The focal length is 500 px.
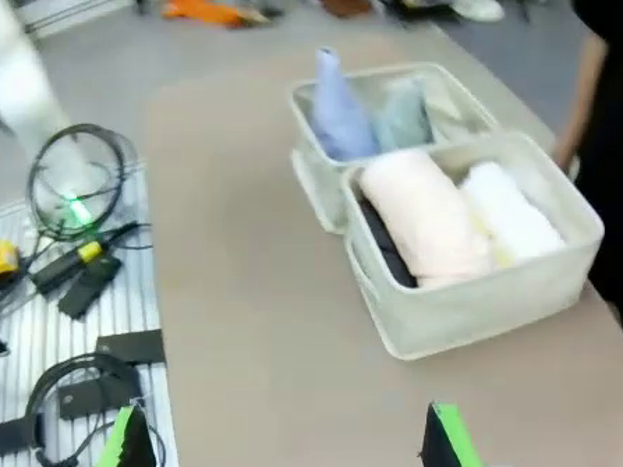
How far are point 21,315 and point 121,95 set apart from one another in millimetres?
2259

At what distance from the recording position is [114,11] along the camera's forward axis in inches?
154.72

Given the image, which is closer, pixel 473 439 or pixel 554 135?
pixel 473 439

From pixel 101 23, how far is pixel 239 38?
1.54 m

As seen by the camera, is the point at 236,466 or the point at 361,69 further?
the point at 361,69

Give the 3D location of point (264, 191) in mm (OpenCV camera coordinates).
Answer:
(-78, -70, 835)

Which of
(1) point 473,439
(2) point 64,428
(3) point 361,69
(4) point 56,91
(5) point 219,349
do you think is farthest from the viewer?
(4) point 56,91

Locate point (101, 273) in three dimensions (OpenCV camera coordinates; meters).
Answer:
(-0.409, 0.075, 0.926)

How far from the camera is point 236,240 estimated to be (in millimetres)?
768

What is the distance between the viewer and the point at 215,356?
0.64 metres

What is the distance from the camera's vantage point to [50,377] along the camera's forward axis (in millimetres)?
763

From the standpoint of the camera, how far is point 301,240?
75.4 centimetres

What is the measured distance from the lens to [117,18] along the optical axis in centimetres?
378.3

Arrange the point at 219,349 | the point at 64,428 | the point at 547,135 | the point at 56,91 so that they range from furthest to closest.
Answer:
the point at 56,91
the point at 547,135
the point at 64,428
the point at 219,349

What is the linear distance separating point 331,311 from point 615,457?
0.41 m

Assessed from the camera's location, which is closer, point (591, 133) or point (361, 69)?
point (591, 133)

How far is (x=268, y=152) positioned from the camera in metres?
0.91

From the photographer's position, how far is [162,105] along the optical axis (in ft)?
3.50

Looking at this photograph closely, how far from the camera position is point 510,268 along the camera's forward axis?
51.1 cm

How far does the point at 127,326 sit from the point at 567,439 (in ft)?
2.38

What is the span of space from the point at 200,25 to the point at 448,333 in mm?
3398

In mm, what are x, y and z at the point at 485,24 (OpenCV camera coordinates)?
(1172, -1416, 3080)

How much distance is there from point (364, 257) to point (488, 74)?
7.824 feet
